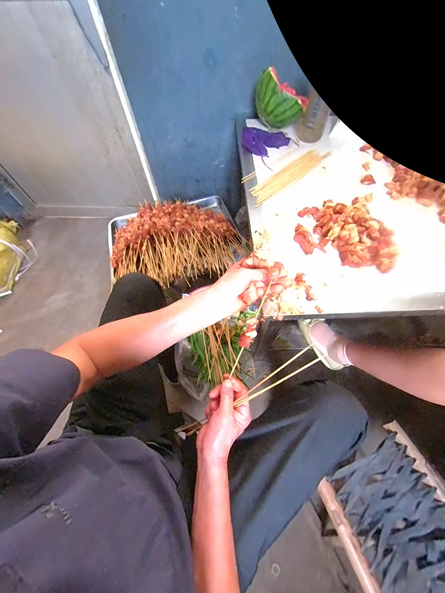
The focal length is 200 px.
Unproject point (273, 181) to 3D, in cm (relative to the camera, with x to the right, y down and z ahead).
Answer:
(14.4, -32.2, 57.1)

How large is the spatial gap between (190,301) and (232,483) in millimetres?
294

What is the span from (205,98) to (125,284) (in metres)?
0.833

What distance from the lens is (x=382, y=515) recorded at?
0.399m

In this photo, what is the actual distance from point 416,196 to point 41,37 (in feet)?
4.487

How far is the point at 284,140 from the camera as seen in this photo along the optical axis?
2.206 ft

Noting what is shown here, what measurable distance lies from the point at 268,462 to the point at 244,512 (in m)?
0.073

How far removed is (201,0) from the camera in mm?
601

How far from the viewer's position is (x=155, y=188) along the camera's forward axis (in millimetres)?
1130

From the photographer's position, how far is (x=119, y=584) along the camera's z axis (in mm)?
172

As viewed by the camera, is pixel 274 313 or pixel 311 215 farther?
pixel 311 215

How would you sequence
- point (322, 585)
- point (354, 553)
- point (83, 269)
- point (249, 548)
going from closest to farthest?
point (249, 548), point (354, 553), point (322, 585), point (83, 269)

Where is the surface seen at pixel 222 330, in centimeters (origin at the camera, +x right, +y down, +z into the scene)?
(0.0, 9.7, 58.2)

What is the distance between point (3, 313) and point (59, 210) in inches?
24.61

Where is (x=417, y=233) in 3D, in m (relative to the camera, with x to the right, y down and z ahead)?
(0.447, -0.145, 0.467)

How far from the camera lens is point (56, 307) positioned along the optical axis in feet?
3.112

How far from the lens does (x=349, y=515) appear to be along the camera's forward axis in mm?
396

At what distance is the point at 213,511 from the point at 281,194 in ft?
2.123

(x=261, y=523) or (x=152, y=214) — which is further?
(x=152, y=214)

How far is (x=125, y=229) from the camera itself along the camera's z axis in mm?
675

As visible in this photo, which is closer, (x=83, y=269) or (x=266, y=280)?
(x=266, y=280)

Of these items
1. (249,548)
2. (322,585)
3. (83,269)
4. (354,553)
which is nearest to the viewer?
(249,548)

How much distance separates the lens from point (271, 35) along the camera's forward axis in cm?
64.8
